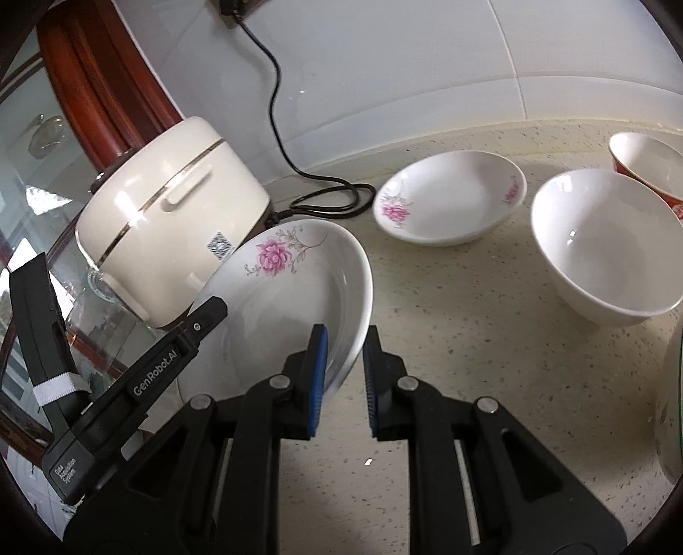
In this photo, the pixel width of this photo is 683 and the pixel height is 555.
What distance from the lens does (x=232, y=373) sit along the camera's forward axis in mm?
151

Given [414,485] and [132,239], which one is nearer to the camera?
[414,485]

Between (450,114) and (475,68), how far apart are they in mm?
71

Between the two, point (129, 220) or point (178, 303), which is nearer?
point (129, 220)

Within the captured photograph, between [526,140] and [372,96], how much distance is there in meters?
0.198

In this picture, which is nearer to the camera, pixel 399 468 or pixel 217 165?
pixel 399 468

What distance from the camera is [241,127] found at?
37.9 centimetres

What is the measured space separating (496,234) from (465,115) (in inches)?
6.58

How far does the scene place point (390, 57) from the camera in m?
0.228

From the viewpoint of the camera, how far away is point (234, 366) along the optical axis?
15.5 cm

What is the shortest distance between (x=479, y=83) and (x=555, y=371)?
0.291 meters

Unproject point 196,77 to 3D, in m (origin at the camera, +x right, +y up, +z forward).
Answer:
(-0.260, 0.337, 0.310)

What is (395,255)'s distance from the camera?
23.3 centimetres

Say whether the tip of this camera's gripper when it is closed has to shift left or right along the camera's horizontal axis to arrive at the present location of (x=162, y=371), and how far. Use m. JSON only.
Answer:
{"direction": "left", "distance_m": 0.080}

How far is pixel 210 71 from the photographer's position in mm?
297

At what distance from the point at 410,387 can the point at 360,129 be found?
1.109 feet

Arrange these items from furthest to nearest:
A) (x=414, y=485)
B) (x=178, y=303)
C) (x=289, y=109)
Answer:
(x=289, y=109)
(x=178, y=303)
(x=414, y=485)

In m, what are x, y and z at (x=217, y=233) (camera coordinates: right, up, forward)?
(-0.146, 0.042, 0.275)

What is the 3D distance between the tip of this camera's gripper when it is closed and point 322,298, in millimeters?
38

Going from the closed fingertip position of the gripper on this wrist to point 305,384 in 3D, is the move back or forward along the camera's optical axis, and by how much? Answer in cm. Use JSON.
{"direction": "back", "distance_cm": 5.3}

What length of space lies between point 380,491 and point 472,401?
7.4cm

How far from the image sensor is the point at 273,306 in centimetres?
17.4

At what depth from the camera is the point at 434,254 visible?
212mm

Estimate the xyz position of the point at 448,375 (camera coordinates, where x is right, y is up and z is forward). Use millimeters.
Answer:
(62, -63, 141)

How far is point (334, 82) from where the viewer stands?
0.276 meters

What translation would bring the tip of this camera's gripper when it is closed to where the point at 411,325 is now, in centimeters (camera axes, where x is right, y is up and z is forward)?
(4.5, -0.1, 4.9)

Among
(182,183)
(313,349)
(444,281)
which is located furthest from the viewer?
(182,183)
